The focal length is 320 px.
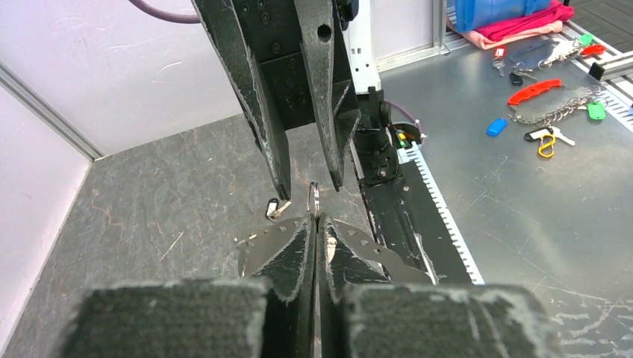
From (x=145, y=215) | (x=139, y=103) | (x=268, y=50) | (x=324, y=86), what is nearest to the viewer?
(x=324, y=86)

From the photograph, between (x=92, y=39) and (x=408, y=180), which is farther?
(x=92, y=39)

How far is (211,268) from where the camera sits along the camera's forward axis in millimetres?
583

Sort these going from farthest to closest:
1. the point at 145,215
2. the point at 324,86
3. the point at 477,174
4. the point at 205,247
the point at 145,215 → the point at 205,247 → the point at 477,174 → the point at 324,86

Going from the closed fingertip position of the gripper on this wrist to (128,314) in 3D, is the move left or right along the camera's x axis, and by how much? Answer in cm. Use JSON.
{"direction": "left", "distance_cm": 1.7}

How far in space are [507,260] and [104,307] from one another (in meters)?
0.53

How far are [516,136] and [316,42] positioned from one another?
0.56m

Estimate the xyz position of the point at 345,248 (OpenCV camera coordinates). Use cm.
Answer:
(0.8, 2.2, 10.2)

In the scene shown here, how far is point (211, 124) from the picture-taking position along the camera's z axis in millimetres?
874

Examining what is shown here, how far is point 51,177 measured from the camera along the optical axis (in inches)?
31.70

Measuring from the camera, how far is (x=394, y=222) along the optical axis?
21.61 inches

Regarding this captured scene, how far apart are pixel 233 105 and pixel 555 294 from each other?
817mm

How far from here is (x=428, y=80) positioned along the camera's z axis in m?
0.77

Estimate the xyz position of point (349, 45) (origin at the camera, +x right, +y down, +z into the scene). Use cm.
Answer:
(4.5, -21.6, 51.5)

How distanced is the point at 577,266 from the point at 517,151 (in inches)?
8.63

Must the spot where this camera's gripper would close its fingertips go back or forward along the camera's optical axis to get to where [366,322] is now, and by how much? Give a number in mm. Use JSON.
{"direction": "back", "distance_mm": 118}

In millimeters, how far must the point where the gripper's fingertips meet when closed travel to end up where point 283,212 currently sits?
482

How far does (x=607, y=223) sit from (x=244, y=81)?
550 millimetres

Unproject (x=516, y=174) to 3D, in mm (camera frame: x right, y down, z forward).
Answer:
(332, -9, 546)

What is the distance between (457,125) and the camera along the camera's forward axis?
651 millimetres

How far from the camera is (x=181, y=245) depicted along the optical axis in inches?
25.02

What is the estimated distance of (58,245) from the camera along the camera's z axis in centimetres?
72.4

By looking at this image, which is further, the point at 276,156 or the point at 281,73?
the point at 281,73

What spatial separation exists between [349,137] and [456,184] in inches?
16.92

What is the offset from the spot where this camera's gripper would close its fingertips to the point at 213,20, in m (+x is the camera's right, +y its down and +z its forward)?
(-0.055, -0.104, 0.021)

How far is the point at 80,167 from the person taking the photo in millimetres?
895
